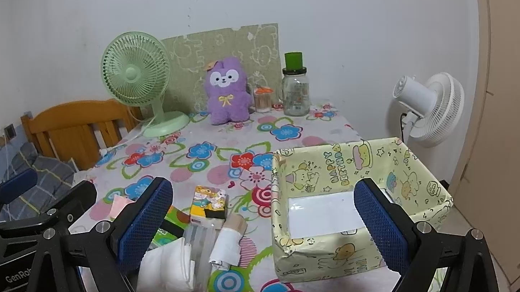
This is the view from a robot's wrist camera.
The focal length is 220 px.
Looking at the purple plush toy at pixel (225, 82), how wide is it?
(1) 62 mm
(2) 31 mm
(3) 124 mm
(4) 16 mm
(3) 124 mm
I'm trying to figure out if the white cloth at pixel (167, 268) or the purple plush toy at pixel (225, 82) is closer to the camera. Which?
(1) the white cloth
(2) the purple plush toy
(1) the white cloth
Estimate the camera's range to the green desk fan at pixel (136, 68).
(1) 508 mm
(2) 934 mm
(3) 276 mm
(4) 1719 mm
(1) 508 mm
